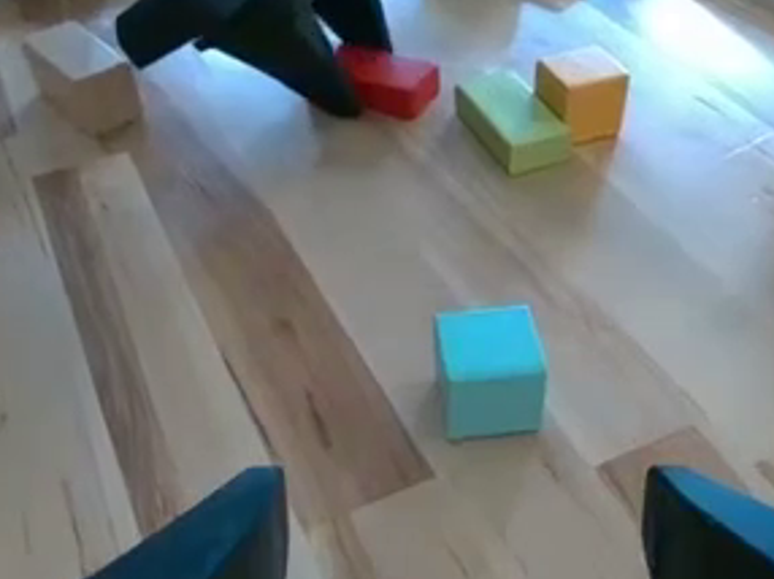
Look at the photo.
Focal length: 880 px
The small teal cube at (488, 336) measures 3.1 cm across.
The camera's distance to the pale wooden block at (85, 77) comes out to 39.5 cm.
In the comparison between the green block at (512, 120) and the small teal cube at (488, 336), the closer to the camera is the small teal cube.
